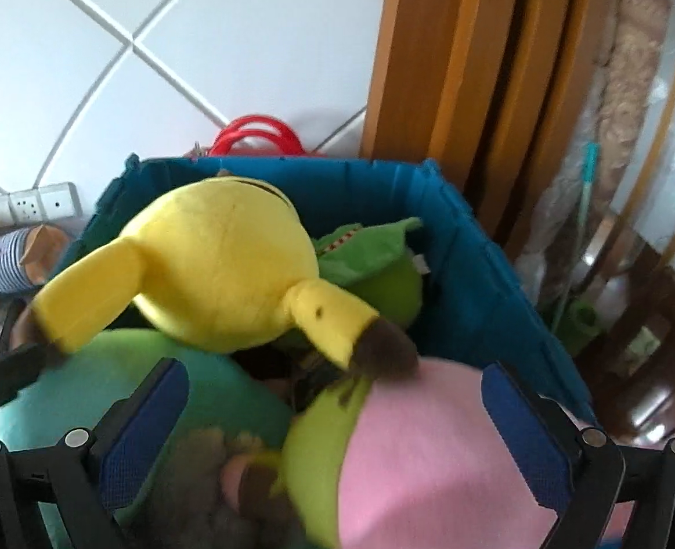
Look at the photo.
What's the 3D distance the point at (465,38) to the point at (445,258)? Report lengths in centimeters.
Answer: 38.5cm
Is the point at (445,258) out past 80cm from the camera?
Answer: Nope
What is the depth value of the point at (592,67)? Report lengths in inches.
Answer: 21.4in
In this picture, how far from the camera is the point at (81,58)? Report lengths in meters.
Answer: 0.416m
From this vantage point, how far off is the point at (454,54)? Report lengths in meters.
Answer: 0.502m
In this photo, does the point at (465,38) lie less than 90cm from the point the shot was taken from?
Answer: Yep
